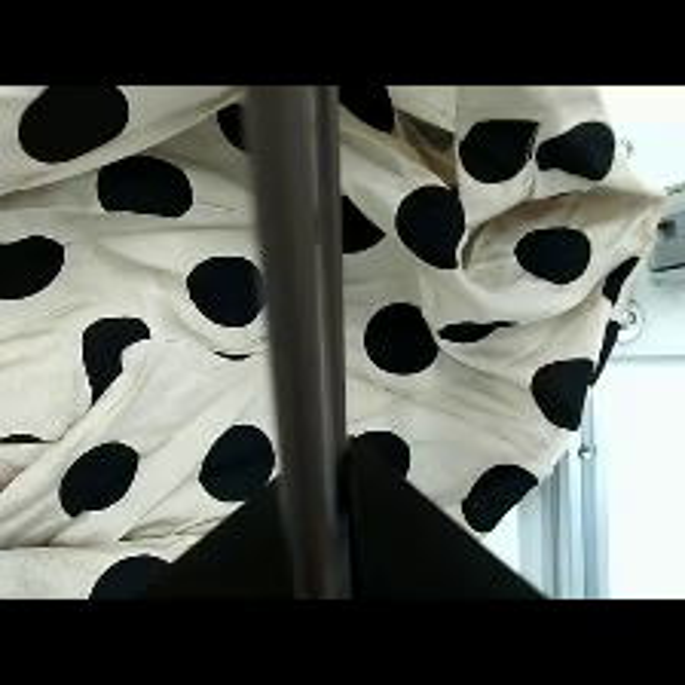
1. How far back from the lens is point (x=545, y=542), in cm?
31.4
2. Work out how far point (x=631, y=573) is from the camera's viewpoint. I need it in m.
0.326
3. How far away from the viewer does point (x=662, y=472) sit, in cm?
33.2
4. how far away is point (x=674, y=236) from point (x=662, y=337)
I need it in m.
0.046
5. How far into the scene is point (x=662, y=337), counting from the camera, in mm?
331
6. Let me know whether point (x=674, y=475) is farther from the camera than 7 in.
yes
